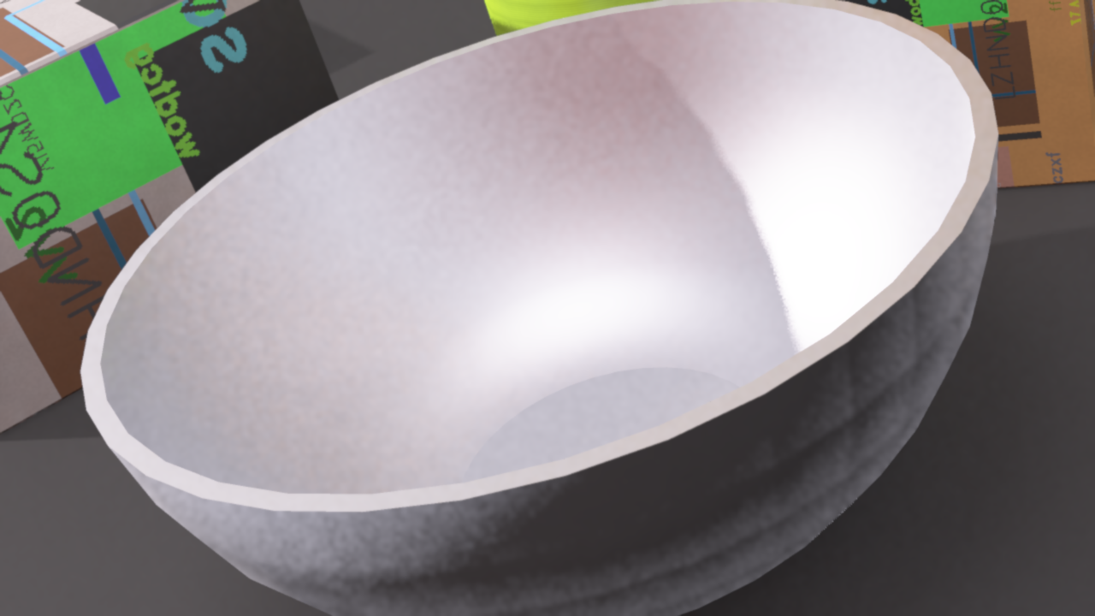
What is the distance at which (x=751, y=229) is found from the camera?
272 mm

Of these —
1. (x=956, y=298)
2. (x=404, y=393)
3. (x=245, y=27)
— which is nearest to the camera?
(x=956, y=298)

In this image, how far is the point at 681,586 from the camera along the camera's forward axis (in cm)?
18.7

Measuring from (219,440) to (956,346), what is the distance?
4.59 inches

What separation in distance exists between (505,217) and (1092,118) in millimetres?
111

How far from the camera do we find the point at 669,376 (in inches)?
10.51

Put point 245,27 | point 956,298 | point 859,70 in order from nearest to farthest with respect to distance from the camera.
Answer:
point 956,298 < point 859,70 < point 245,27

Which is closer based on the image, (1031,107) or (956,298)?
(956,298)

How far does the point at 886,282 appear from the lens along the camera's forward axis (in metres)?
0.243

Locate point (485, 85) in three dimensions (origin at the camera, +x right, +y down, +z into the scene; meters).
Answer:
(-0.012, -0.042, 0.283)

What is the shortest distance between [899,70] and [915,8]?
0.151 feet

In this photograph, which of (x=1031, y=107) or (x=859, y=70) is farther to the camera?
(x=1031, y=107)

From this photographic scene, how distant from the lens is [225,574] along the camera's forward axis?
0.263 meters

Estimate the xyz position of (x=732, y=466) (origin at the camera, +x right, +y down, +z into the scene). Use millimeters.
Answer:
(21, 18, 171)

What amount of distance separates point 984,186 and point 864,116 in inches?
2.48

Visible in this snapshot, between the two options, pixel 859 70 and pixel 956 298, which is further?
pixel 859 70

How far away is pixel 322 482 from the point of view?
252 millimetres

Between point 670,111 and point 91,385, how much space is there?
119 mm

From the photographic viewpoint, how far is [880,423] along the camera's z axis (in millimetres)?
184

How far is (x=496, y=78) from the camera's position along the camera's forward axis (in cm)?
28.3

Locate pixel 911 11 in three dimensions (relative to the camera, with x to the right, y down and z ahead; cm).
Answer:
(6.8, -5.5, 27.8)

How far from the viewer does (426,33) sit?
0.464 meters

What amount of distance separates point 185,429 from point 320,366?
3.8 cm
